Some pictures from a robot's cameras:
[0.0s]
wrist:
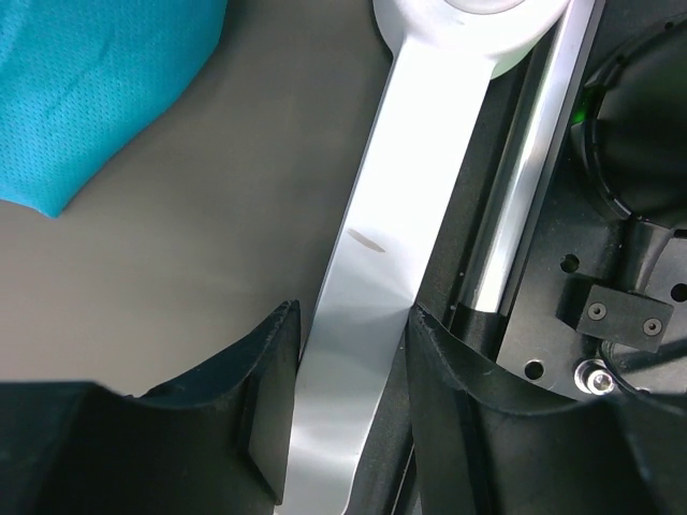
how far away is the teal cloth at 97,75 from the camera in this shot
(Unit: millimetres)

117 mm

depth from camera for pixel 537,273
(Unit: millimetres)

145 mm

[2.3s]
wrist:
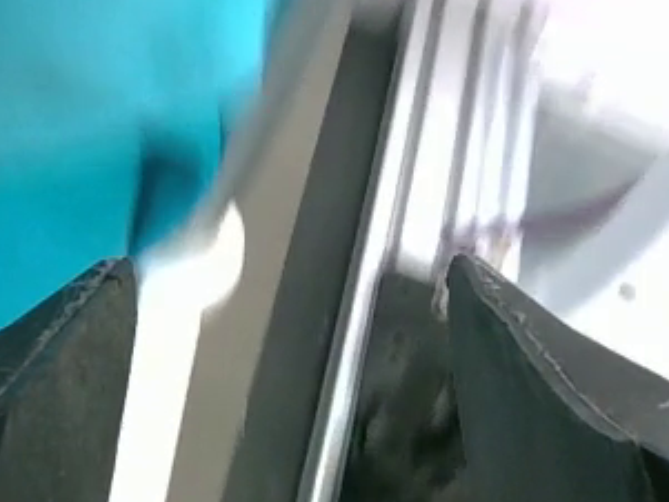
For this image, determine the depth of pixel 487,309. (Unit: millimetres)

122 mm

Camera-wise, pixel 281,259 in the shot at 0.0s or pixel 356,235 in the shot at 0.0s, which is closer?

pixel 356,235 in the shot at 0.0s

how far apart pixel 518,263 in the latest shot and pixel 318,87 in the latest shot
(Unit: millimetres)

154 mm

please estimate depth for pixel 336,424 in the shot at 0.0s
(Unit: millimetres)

136 mm

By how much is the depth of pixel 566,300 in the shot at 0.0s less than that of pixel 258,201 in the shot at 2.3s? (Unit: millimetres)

317 mm

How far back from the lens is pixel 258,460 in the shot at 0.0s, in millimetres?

76 mm

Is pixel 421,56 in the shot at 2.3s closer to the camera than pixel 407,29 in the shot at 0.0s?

no

